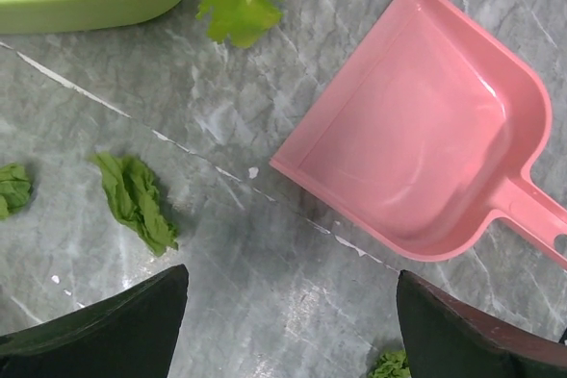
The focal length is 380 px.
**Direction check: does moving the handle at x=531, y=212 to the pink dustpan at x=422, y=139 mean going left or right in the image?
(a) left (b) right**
a

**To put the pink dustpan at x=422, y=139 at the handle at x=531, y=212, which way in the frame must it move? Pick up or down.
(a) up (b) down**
b

